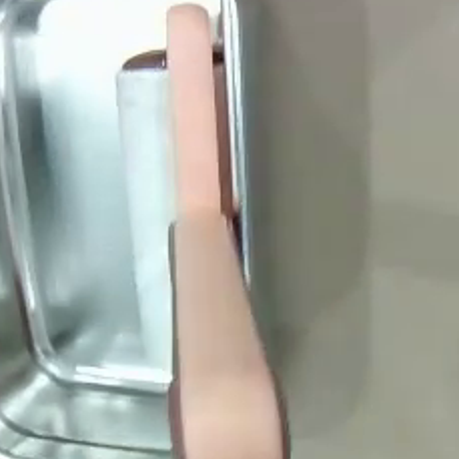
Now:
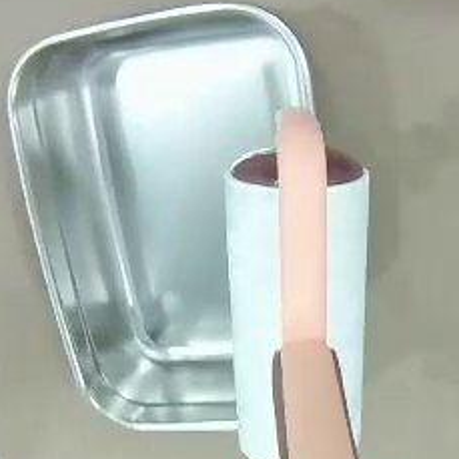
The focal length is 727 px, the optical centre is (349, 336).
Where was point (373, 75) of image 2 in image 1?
[347, 37]
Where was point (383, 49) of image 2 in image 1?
[363, 4]
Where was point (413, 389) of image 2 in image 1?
[369, 449]
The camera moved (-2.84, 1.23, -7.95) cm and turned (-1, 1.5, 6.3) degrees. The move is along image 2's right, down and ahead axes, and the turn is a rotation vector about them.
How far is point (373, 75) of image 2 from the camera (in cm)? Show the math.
Same point in image 1: (347, 37)
Lens distortion: too large to triangulate
Depth ≈ 30.4 cm
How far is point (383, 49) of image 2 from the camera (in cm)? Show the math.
Same point in image 1: (363, 4)
Lens distortion: too large to triangulate
Depth ≈ 29.8 cm
